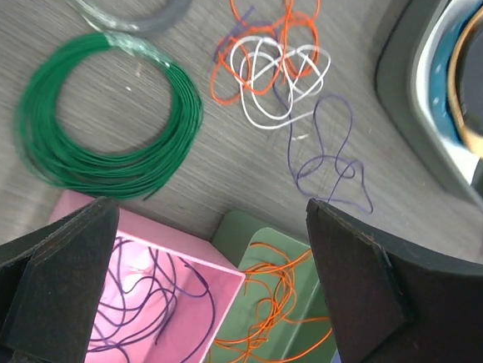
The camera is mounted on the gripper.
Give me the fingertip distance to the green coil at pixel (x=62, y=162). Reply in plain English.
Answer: That's about 15.6 centimetres.
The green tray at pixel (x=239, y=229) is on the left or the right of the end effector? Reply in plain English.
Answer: Right.
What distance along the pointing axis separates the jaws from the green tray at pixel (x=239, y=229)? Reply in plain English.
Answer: 6.5 centimetres or so.
